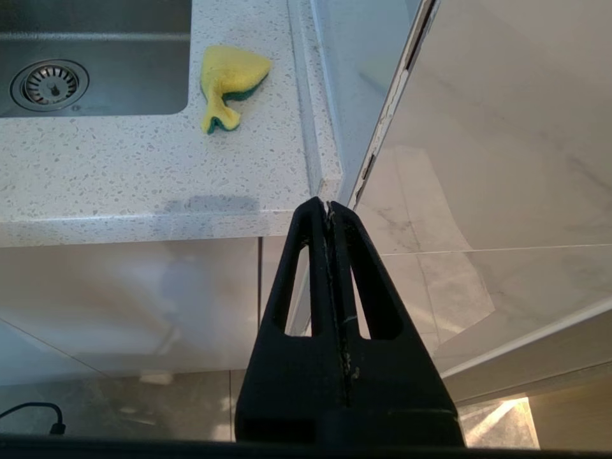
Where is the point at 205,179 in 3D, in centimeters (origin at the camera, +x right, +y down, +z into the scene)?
(-7.7, -3.8, 31.1)

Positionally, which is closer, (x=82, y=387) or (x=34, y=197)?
(x=34, y=197)

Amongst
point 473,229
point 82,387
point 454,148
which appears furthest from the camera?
point 82,387

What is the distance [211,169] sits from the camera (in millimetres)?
317

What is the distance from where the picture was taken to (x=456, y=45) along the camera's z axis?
16.1 centimetres

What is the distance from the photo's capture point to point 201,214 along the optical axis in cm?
29.8

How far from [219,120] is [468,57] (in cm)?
21.2

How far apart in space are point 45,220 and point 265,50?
245 millimetres

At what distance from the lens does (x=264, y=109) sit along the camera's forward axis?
1.154ft

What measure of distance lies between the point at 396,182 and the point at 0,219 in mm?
270

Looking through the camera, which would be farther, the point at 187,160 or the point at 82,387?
the point at 82,387

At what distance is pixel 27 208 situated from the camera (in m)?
0.283

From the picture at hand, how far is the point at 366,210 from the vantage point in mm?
274

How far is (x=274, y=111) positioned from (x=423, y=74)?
19.8 cm

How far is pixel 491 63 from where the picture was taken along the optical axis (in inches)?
6.66

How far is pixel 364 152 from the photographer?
0.745ft

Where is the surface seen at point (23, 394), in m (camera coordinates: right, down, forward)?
(-0.642, 0.374, 0.891)
